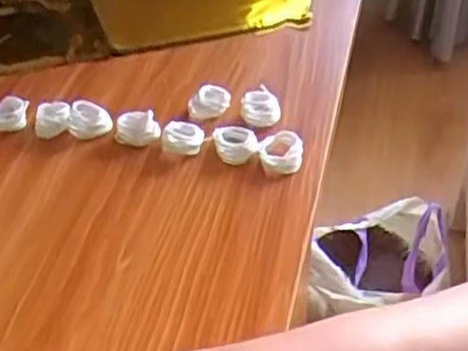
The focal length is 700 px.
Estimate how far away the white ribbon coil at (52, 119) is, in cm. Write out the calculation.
Edges: (52, 101), (52, 138)
Actual size ≈ 2.7 cm
Size in the image = 138 − 101 = 37 px
Depth = focal length × actual size / size in the image = 700 × 2.7 / 37 = 51.1 cm
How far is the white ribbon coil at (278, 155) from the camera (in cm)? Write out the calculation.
Edges: (258, 151), (303, 151)
Actual size ≈ 3.0 cm
Size in the image = 303 − 258 = 45 px
Depth = focal length × actual size / size in the image = 700 × 3.0 / 45 = 46.7 cm
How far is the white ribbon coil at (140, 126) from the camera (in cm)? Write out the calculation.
Edges: (115, 128), (161, 128)
Actual size ≈ 3.1 cm
Size in the image = 161 − 115 = 46 px
Depth = focal length × actual size / size in the image = 700 × 3.1 / 46 = 47.2 cm
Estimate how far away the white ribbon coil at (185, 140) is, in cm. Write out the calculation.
Edges: (160, 138), (205, 138)
Actual size ≈ 3.0 cm
Size in the image = 205 − 160 = 45 px
Depth = focal length × actual size / size in the image = 700 × 3.0 / 45 = 46.7 cm
